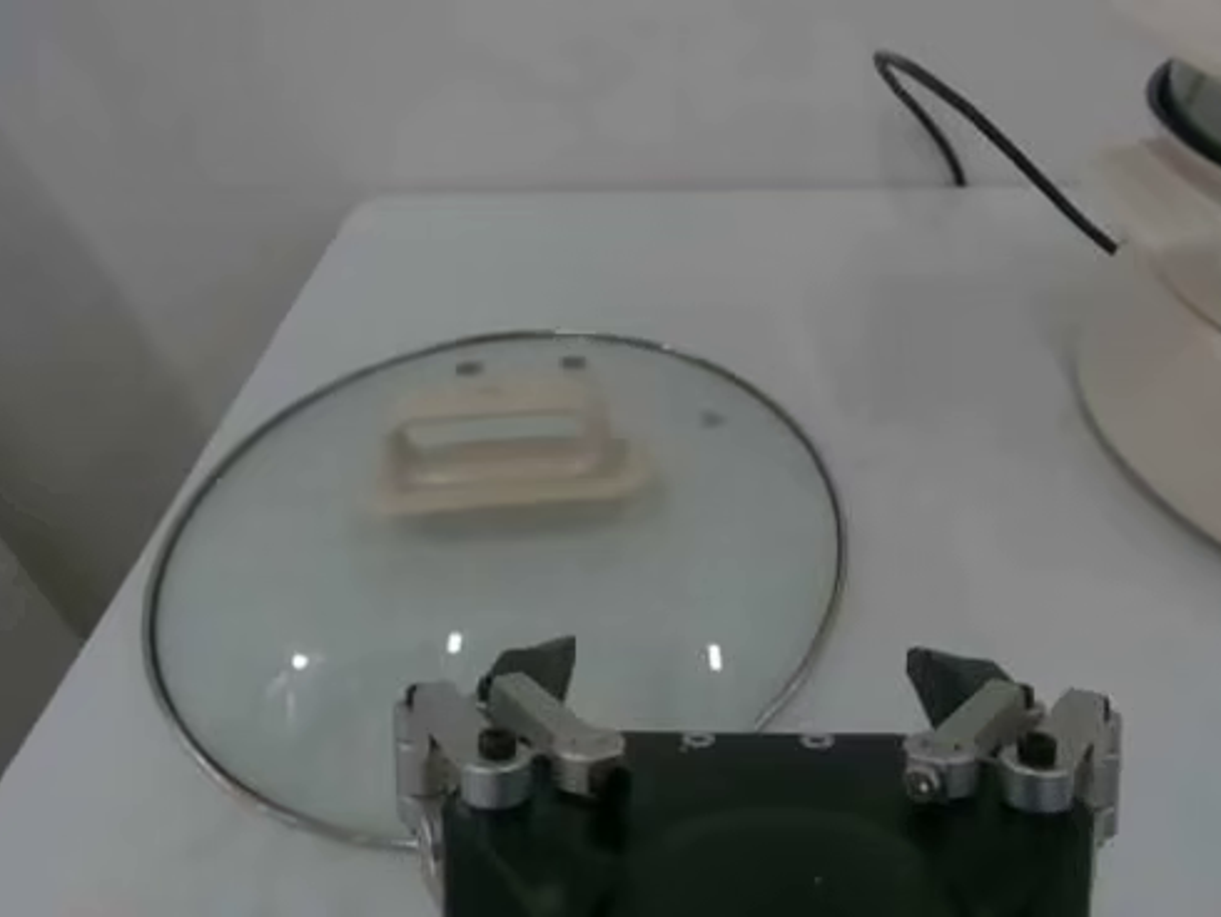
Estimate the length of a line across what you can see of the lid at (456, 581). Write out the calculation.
Physical size ≈ 27.9 cm
Opposite edges: (153, 683), (819, 461)
Size in pixels = √((819 - 153)² + (683 - 461)²) = 702 px
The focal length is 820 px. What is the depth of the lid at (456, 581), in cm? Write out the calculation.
Distance from the camera = focal length × physical size / size in pixels = 820 × 27.9 / 702 = 32.6 cm
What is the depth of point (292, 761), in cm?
26.7
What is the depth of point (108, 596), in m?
0.861
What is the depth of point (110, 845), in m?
0.251
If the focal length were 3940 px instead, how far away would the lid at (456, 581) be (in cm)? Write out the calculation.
Distance from the camera = focal length × physical size / size in pixels = 3940 × 27.9 / 702 = 156.6 cm
